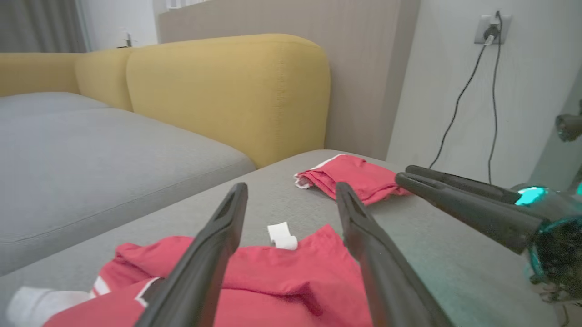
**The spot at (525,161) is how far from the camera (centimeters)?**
71.8

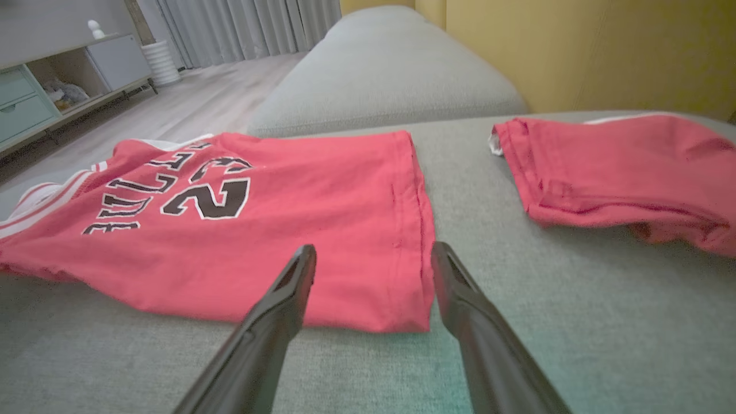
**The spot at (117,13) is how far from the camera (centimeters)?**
241.3

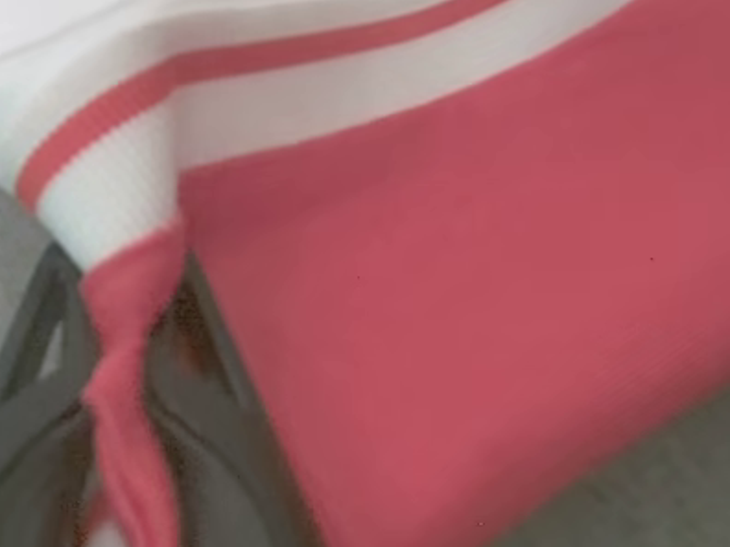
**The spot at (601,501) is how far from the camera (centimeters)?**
13.5

